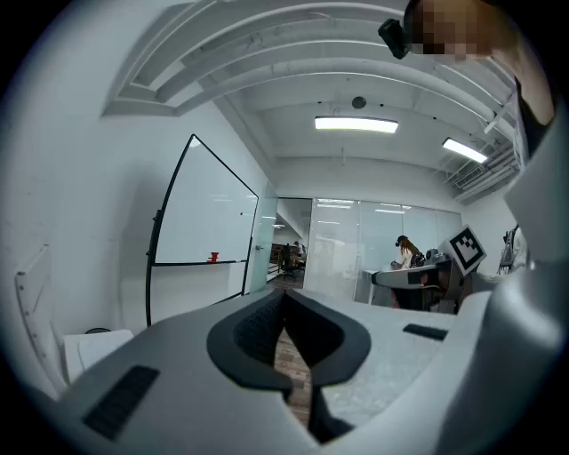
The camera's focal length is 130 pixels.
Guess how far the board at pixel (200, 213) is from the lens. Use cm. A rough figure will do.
94 cm.
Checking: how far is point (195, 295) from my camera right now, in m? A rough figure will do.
1.21 m.
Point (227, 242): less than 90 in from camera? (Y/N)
Y.
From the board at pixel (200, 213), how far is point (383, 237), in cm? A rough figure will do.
335 cm.
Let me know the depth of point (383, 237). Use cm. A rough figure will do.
260 cm.
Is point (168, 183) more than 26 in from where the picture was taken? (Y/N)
Y.
